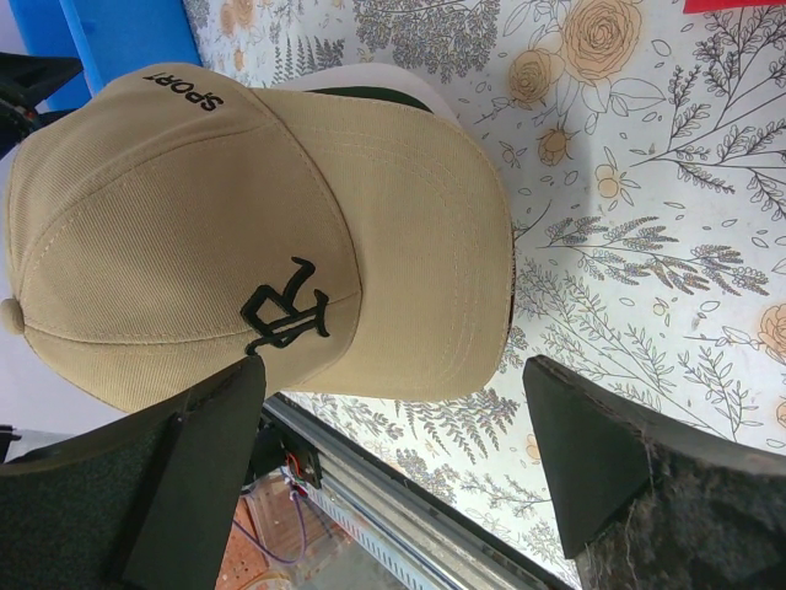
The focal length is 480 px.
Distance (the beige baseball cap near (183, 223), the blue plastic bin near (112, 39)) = 422 millimetres
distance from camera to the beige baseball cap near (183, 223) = 194 millimetres
